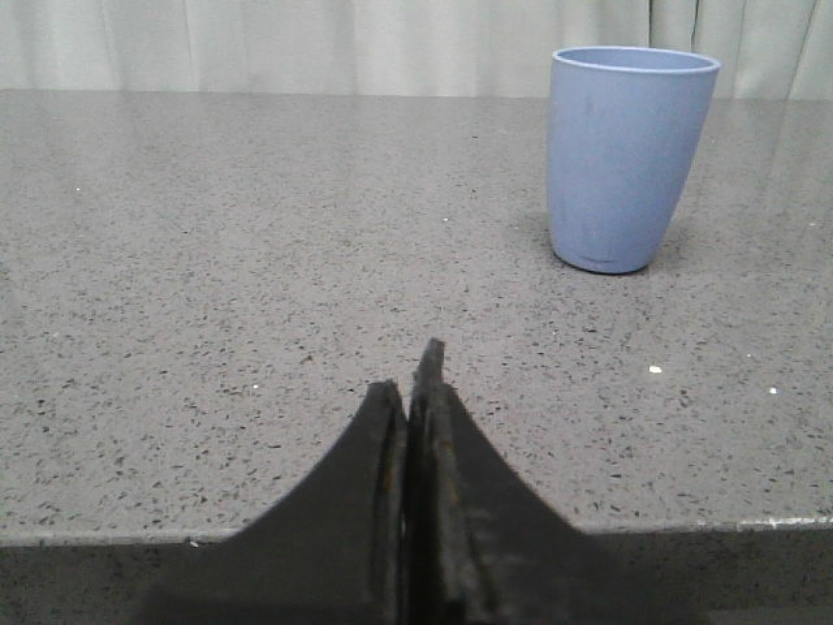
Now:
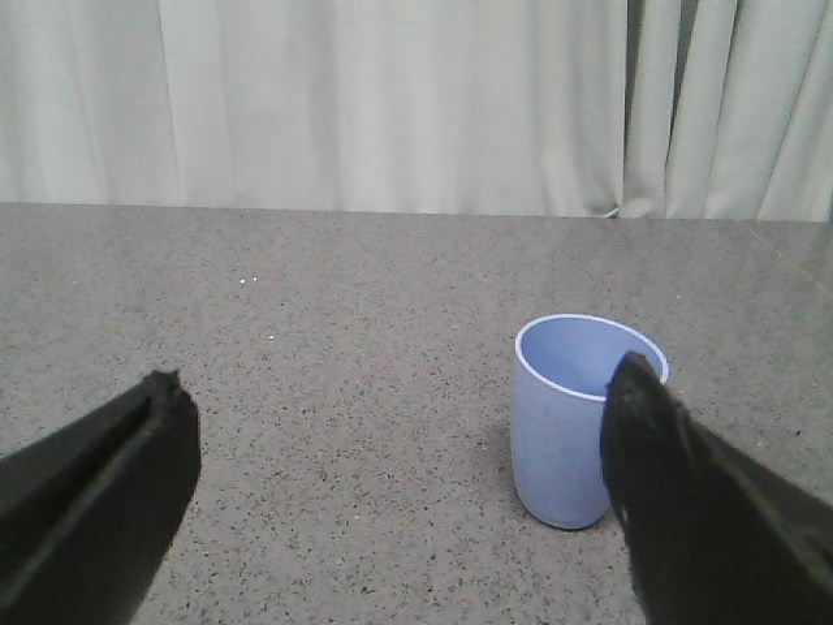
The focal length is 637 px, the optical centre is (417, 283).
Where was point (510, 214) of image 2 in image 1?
[532, 97]
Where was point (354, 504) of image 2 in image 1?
[381, 260]
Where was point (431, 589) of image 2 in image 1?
[466, 309]
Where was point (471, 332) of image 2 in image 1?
[497, 162]
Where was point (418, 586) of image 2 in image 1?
[451, 308]
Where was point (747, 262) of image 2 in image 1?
[783, 122]
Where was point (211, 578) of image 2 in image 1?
[230, 301]
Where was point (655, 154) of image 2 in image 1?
[681, 25]
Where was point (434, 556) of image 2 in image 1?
[467, 290]
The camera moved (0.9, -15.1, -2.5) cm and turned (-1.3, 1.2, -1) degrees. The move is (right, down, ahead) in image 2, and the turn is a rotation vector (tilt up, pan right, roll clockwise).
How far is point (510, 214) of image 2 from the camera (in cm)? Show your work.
Same point in image 1: (532, 97)
Lens distortion: small
Without the rotation = (532, 97) rotated by (1.3, -1.2, 1) degrees = (522, 84)
Parallax in y = 84 − 214 = -130 px
Pixels from centre = 84 − 283 = -199 px
Depth = (focal length × move down − pixels from centre × move ahead) / parallax = (637 × (-15.1) − (-199) × (-2.5)) / (-130) = (-9618.7 − 497.5) / (-130) = -10116.2 / (-130) = 77.8 cm
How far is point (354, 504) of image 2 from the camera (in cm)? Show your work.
Same point in image 1: (381, 260)
Lens distortion: small
Without the rotation = (381, 260) rotated by (1.3, -1.2, 1) degrees = (368, 245)
Parallax in y = 245 − 504 = -259 px
Pixels from centre = 245 − 283 = -38 px
Depth = (focal length × move down − pixels from centre × move ahead) / parallax = (637 × (-15.1) − (-38) × (-2.5)) / (-259) = (-9618.7 − 95) / (-259) = -9713.7 / (-259) = 37.5 cm
